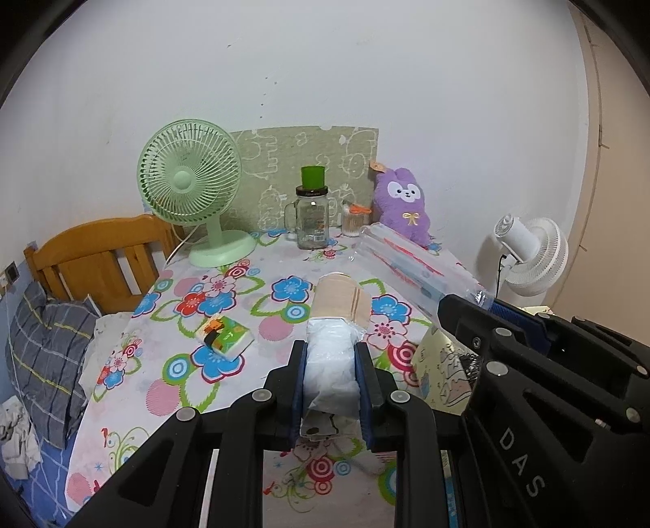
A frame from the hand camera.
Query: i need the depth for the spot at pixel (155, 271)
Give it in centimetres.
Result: 67.4
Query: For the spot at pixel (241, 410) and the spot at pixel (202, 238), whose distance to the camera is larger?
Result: spot at pixel (202, 238)
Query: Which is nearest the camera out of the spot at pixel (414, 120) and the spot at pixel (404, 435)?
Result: spot at pixel (404, 435)
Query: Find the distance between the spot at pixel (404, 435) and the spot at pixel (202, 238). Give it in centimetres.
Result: 66.5
